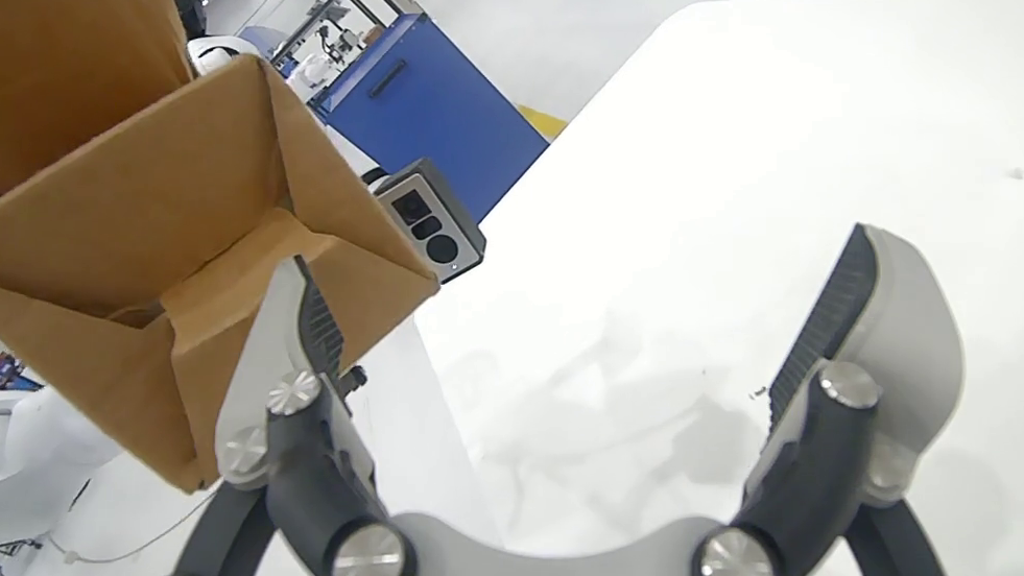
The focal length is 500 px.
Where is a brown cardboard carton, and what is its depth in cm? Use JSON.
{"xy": [121, 271], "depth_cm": 11.6}
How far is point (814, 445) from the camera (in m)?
0.06
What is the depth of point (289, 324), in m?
0.10
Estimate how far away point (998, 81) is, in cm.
35.2
